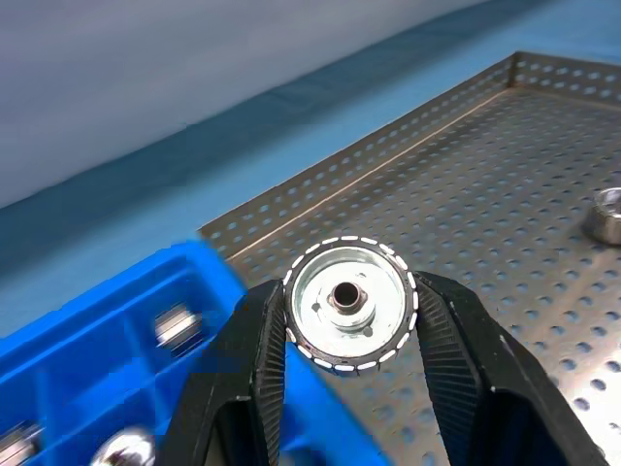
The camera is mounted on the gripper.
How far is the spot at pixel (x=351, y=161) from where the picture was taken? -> Approximately 15.2 inches.
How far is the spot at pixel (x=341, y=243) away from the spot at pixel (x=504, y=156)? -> Approximately 13.1 inches.
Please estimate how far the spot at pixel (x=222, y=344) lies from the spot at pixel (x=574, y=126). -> Approximately 17.3 inches.
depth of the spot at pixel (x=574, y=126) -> Approximately 15.0 inches.
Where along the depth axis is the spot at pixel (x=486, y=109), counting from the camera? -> Approximately 17.3 inches.
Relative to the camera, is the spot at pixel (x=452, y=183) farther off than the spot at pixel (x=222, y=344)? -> Yes.
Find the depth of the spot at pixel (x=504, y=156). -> Approximately 14.6 inches.
